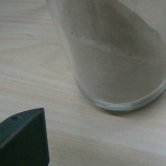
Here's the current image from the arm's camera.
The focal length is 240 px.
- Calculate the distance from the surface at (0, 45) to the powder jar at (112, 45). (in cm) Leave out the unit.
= 16.9
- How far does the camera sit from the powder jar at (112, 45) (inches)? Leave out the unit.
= 5.4
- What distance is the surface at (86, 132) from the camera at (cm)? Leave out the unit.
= 17.1
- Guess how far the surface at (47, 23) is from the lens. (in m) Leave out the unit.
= 0.291
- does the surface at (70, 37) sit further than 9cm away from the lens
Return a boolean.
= true
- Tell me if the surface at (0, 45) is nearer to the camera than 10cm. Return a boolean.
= false
